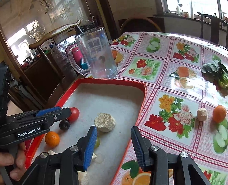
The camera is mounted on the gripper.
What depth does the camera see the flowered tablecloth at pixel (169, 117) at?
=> approximately 17.9 cm
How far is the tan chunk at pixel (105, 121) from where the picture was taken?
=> approximately 17.7 cm
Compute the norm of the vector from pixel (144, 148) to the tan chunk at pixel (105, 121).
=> approximately 11.1 cm
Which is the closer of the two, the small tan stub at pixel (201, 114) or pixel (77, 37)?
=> the small tan stub at pixel (201, 114)
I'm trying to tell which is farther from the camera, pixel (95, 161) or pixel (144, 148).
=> pixel (95, 161)
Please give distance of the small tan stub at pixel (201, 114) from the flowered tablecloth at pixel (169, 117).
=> approximately 6.8 cm
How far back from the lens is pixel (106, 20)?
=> approximately 144.1 cm
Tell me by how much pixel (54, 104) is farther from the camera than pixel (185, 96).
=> approximately 15.8 cm
